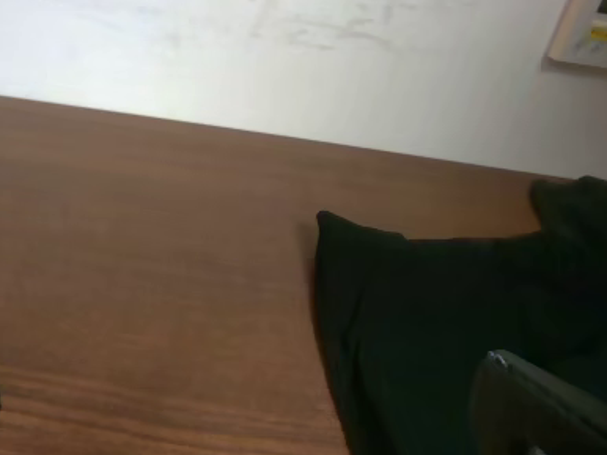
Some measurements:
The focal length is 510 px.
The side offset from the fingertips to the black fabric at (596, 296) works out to 29.9 cm right.
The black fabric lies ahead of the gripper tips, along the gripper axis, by 27.5 cm.
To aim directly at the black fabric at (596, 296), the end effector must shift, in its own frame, down.
